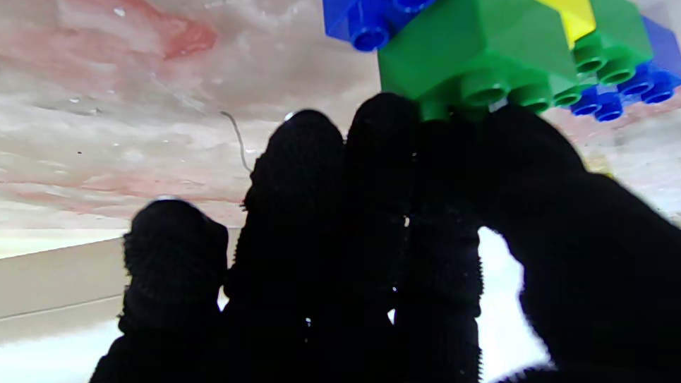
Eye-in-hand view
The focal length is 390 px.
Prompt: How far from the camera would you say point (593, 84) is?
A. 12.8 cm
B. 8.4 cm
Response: A

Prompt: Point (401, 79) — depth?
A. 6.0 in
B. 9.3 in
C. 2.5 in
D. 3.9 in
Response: D

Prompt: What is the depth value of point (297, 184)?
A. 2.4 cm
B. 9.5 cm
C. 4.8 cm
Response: B

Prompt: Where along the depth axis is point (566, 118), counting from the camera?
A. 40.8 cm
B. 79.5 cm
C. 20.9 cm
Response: C

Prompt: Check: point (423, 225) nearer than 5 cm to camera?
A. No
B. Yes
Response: A

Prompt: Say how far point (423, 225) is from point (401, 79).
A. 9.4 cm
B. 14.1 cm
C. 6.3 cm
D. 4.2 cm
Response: D

